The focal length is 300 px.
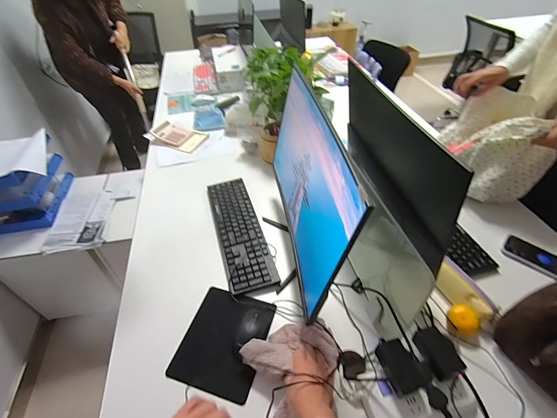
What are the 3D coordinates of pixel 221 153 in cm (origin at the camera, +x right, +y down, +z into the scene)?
(-22.8, -21.8, 116.4)

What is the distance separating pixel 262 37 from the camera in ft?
5.201

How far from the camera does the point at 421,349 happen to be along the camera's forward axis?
60.2 centimetres

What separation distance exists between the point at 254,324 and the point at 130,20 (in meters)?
2.458

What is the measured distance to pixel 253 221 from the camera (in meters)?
0.878

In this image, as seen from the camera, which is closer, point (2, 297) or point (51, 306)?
point (2, 297)

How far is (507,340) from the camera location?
2.002 feet

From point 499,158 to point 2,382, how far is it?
1815 millimetres

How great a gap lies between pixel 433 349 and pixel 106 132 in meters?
2.457

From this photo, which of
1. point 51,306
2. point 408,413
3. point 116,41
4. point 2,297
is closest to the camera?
point 408,413

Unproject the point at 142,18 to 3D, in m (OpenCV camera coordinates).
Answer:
(-0.995, -1.386, 2.134)

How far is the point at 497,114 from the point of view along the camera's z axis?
97.4 cm

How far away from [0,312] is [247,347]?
1.135 meters

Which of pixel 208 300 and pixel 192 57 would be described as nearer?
pixel 208 300

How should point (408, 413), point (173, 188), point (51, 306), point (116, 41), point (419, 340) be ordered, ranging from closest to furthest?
point (408, 413) < point (419, 340) < point (173, 188) < point (51, 306) < point (116, 41)

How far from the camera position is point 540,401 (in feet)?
1.905

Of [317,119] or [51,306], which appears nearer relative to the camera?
[317,119]

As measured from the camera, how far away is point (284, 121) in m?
0.842

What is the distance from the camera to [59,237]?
1056mm

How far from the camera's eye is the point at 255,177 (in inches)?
41.78

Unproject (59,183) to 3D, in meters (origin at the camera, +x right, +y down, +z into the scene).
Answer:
(-0.921, -0.108, 1.211)

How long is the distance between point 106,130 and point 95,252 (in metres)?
1.515

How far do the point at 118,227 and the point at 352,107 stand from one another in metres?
0.953
